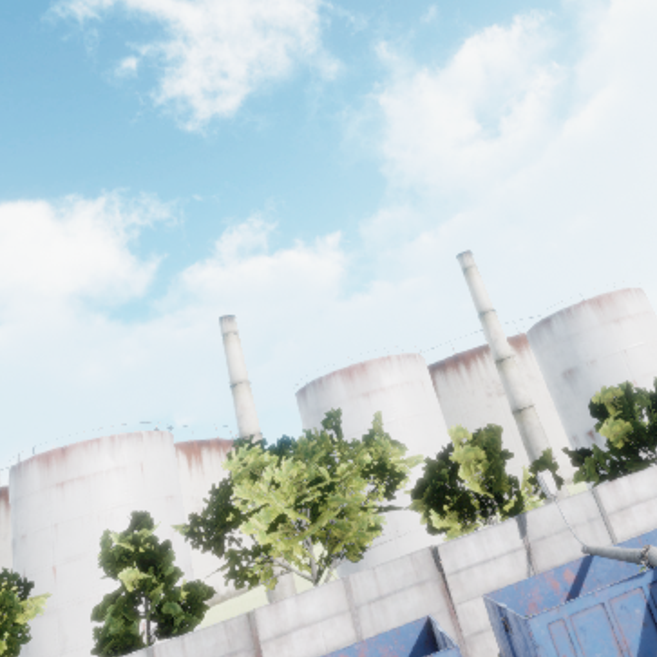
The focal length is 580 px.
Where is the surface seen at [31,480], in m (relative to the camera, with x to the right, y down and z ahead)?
(-23.09, 11.64, 51.66)

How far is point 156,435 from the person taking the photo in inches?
2186

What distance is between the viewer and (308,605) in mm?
20114

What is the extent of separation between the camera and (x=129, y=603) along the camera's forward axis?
24631 mm

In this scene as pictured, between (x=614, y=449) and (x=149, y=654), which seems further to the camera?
(x=614, y=449)

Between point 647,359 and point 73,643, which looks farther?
point 647,359

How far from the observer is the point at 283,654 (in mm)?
19790

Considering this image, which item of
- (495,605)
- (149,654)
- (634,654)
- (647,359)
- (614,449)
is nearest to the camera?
(634,654)

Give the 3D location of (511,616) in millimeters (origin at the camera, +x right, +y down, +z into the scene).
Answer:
(4477, 6801, 14403)

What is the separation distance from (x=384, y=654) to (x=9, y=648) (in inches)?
599

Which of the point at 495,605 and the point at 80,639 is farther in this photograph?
the point at 80,639

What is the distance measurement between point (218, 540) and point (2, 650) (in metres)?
7.39

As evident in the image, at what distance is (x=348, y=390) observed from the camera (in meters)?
52.3

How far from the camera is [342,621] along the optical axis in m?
19.9

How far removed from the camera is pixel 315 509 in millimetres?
22728

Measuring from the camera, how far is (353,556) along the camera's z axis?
2437cm

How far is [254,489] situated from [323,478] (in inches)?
108

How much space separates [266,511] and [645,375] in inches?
1629

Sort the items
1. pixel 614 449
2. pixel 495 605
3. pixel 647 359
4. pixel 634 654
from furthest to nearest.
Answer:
pixel 647 359 → pixel 614 449 → pixel 495 605 → pixel 634 654

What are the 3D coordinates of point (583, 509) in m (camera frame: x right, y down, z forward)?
(9.14, 6.35, 20.51)

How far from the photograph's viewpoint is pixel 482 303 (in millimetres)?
54738

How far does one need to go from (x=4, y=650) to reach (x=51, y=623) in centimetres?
2730

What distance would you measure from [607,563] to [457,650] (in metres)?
6.92
